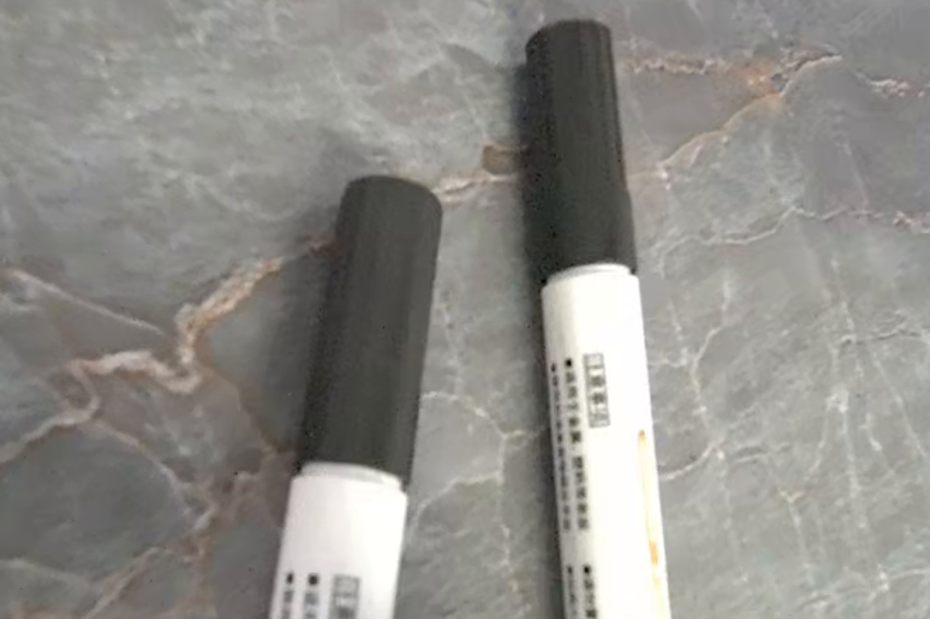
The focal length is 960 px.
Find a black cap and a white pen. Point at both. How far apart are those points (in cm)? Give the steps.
Black cap: pixel (362, 399), depth ≈ 11.1 cm
White pen: pixel (344, 512), depth ≈ 10.6 cm
Offset in the image plane ≈ 1.2 cm
Depth offset = 11.1 − 10.6 = 0.5 cm
Total distance = √(offset in the image plane² + depth offset²) = √(1.2² + 0.5²) = 1.3 cm
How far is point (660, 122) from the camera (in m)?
0.16
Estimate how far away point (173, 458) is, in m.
0.11
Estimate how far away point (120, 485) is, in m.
0.10
